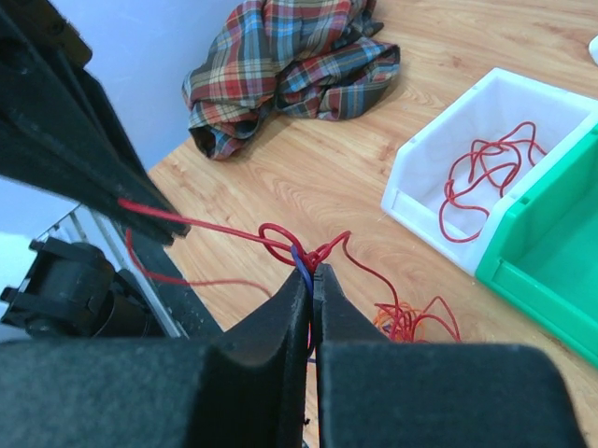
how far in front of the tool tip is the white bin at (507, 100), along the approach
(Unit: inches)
11.0 in more.
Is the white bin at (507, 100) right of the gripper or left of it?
Should be right.
